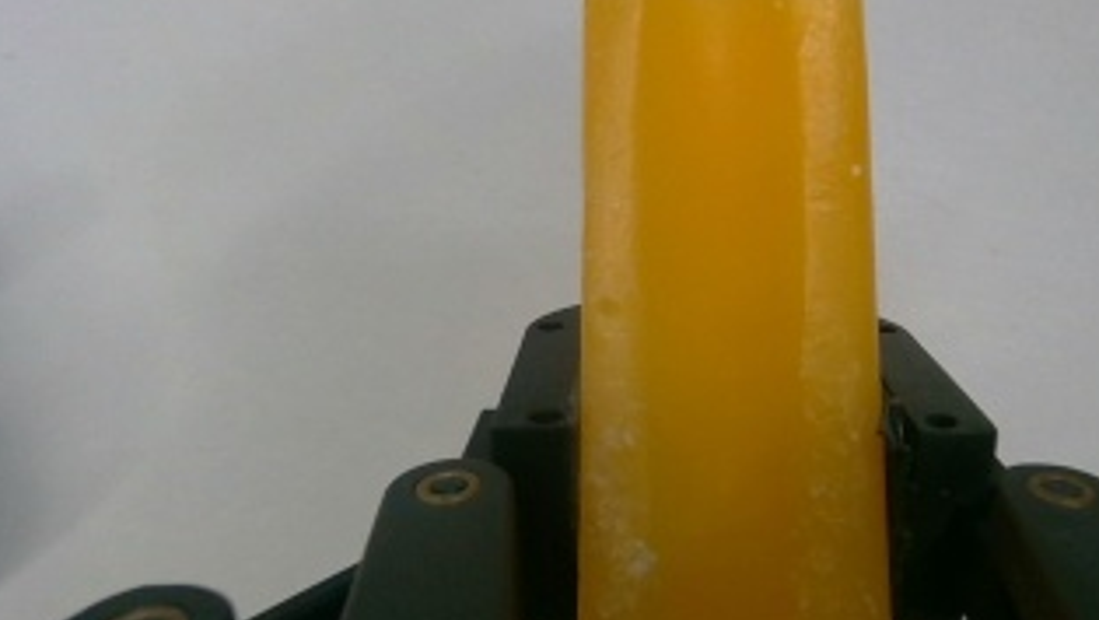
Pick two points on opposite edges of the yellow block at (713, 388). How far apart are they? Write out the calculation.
True size ≈ 3.2 cm
Opposite edges: (582, 388), (880, 388)
Apparent size = 880 − 582 = 298 px
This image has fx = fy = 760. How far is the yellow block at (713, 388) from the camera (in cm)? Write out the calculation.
Depth = focal length × true size / apparent size = 760 × 3.2 / 298 = 8.2 cm
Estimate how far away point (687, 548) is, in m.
0.078
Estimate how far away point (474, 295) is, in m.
0.175
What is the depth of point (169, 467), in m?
0.161
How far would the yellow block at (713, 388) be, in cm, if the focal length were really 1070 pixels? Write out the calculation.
Depth = focal length × true size / apparent size = 1070 × 3.2 / 298 = 11.5 cm
